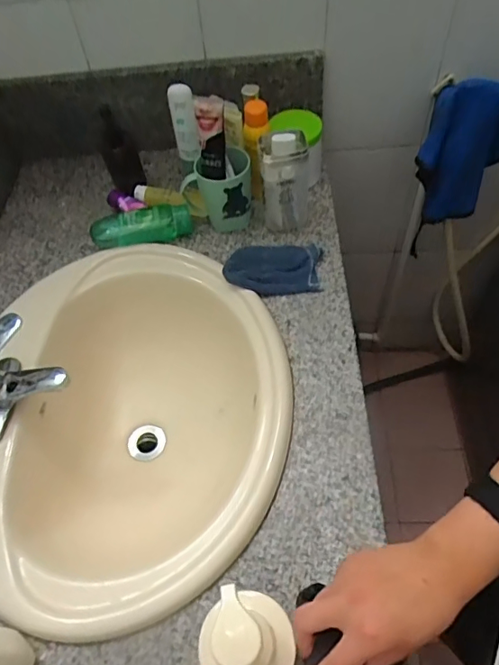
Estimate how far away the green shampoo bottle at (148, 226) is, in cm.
81.3
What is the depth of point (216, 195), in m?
0.75
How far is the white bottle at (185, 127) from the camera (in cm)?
78.7
